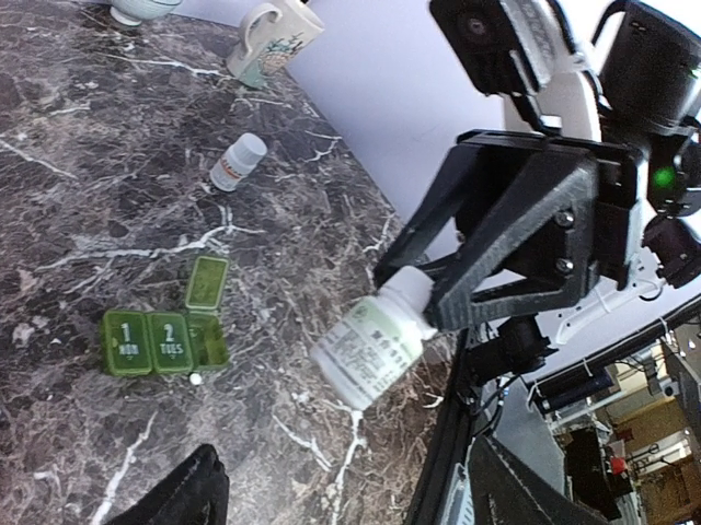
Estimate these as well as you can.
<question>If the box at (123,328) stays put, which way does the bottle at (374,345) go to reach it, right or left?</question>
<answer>Left.</answer>
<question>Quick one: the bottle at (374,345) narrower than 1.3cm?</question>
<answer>Nope.</answer>
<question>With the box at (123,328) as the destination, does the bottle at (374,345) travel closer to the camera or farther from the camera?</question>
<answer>Farther.</answer>
